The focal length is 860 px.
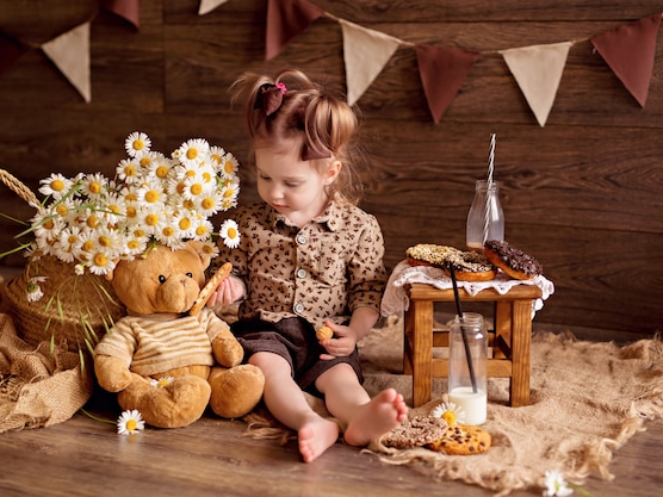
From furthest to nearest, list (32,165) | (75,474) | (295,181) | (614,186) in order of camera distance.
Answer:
(32,165)
(614,186)
(295,181)
(75,474)

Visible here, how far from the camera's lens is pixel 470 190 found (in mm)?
2511

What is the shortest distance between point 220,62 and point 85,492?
1.60m

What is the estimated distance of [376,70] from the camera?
251 cm

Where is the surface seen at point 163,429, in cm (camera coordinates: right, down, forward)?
(-33, 36, 170)

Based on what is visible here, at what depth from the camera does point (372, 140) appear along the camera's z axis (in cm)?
257

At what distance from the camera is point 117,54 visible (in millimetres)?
2810

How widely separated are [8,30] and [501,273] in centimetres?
199

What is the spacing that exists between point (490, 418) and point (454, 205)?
927mm

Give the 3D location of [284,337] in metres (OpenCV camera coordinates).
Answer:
(-0.10, 0.20, 1.89)

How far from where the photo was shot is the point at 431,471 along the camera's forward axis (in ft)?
4.98

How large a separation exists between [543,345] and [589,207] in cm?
42

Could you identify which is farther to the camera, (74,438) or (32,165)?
(32,165)

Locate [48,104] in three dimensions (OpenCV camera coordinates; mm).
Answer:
(-968, -493, 2939)

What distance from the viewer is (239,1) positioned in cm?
263

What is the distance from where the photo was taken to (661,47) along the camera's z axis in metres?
2.25

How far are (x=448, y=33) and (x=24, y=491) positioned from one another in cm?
165

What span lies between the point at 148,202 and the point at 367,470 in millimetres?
684

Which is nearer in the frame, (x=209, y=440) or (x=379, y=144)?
(x=209, y=440)

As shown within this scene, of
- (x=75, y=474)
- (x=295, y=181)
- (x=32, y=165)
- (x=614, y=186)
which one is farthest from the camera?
(x=32, y=165)

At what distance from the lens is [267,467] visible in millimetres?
1533

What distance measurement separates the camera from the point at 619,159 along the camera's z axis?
92.5 inches

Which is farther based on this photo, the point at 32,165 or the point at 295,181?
the point at 32,165
